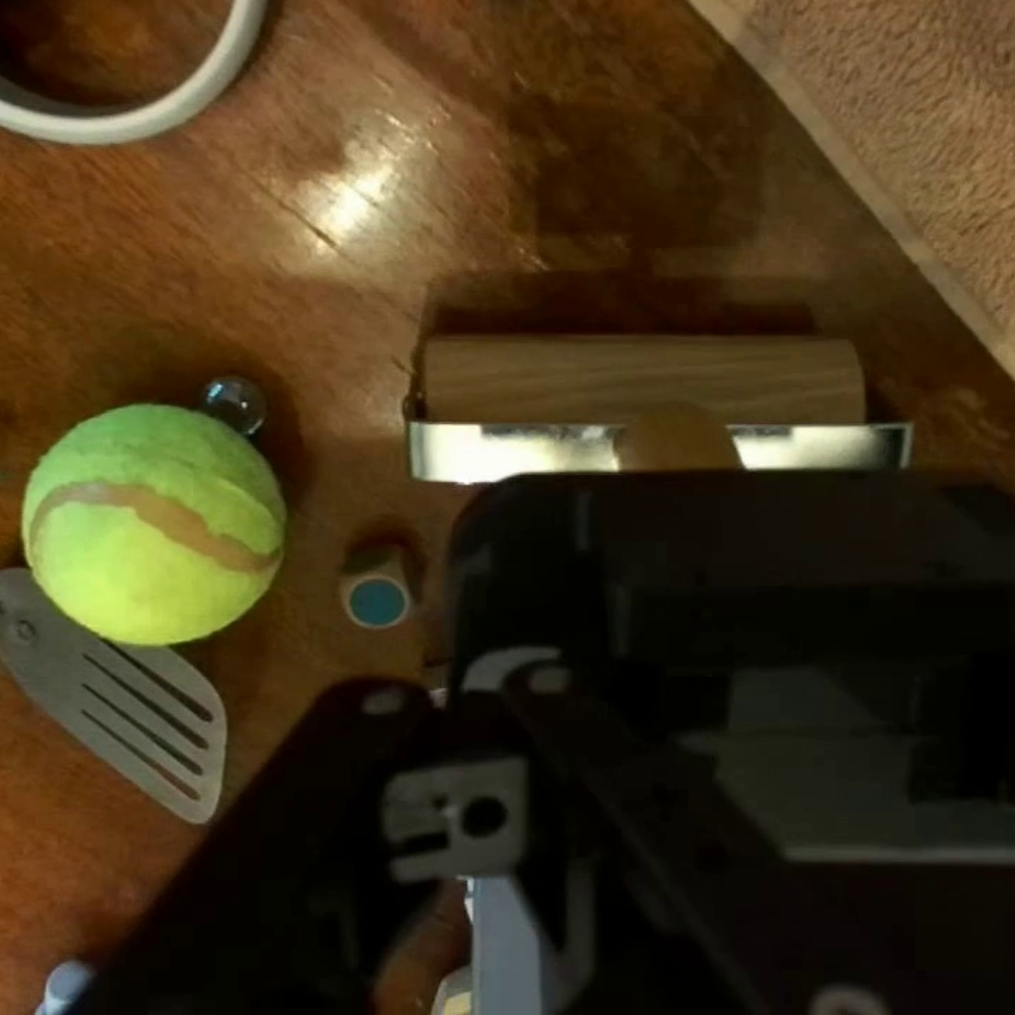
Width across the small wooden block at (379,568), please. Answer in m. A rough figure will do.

0.02m.

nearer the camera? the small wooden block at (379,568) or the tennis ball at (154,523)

The tennis ball.

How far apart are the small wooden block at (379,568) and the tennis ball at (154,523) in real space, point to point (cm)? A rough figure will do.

7cm.

